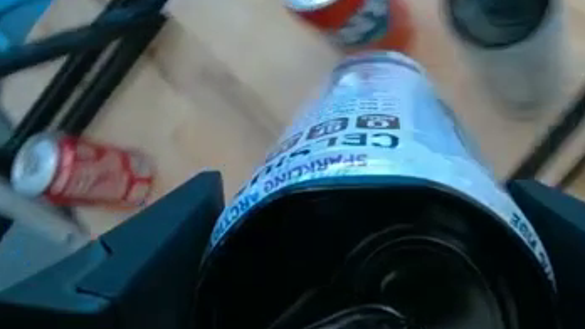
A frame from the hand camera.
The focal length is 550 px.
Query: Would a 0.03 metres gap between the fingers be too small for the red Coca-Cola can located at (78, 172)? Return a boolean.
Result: True
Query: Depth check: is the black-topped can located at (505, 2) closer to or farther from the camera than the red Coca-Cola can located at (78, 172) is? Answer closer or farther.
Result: closer
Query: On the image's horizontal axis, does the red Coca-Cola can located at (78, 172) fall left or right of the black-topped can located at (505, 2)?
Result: left
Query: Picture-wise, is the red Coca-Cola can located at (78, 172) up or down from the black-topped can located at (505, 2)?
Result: down
